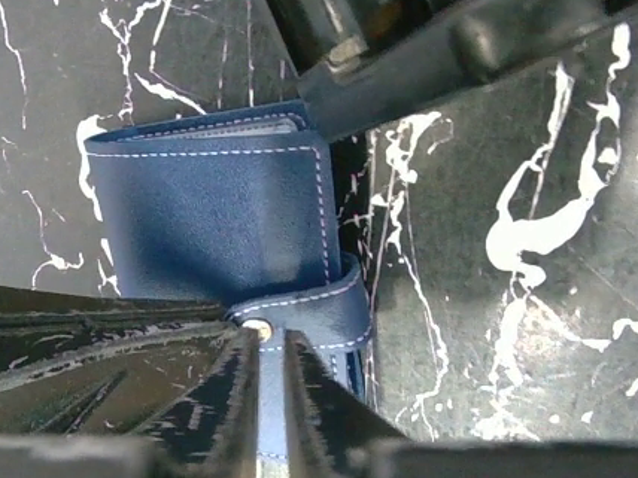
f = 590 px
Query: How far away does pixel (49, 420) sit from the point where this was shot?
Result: 11.6 cm
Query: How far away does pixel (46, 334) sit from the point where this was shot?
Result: 12.1 cm
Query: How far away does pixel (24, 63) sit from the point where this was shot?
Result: 18.3 cm
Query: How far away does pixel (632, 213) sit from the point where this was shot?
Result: 14.0 cm
